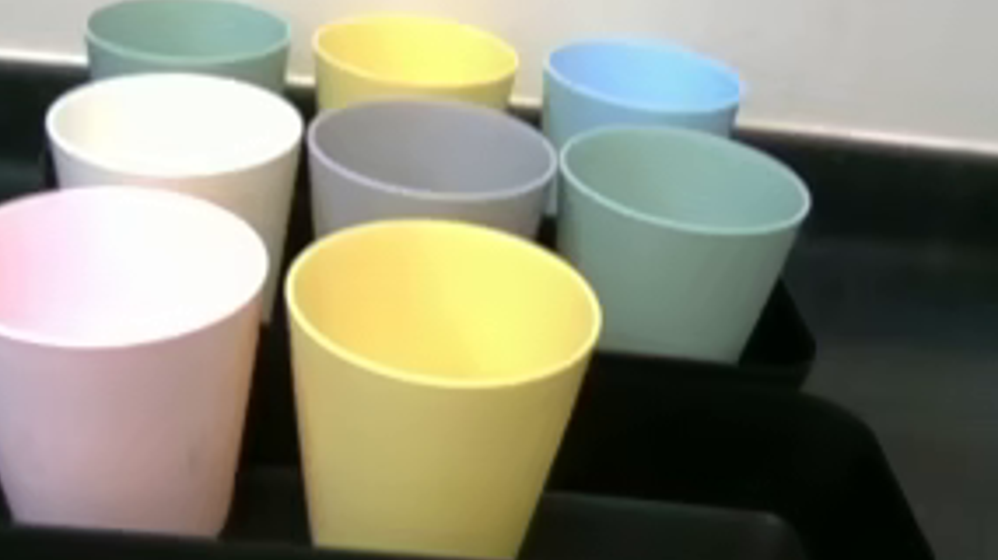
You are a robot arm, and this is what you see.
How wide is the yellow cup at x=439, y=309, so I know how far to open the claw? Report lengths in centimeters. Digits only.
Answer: 6
